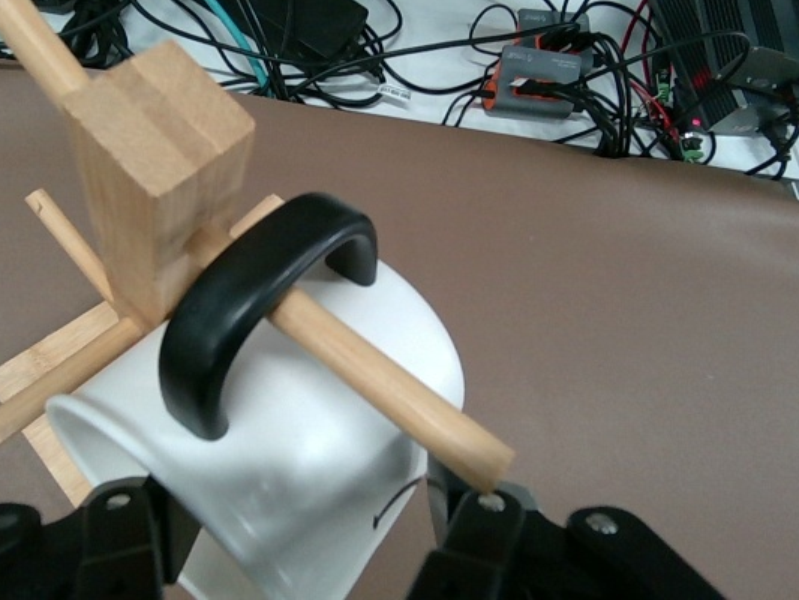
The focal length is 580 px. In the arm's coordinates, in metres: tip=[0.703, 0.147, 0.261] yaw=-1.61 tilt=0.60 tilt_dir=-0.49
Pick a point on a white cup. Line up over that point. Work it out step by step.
White cup: pixel (308, 479)
Where the gripper would land: (320, 466)
Offset right in the image ≈ -0.011 m
Offset up in the image ≈ -0.005 m
Image right, in the arm's axes = (cos(yaw), sin(yaw)) = (cos(-1.61), sin(-1.61)) = (-0.039, -0.999)
Image up, in the arm's axes = (-sin(yaw), cos(yaw)) = (0.999, -0.039)
Move = offset right × image right + offset up × image up = -0.011 × (-0.039, -0.999) + (-0.005) × (0.999, -0.039) = (-0.005, 0.011) m
New position = tip + move = (0.703, 0.147) + (-0.005, 0.011) = (0.698, 0.158) m
Length of the move = √((-0.005)² + 0.011²) = 0.012 m
Already lined up (within 0.02 m)? 0.012 < 0.02, so yes
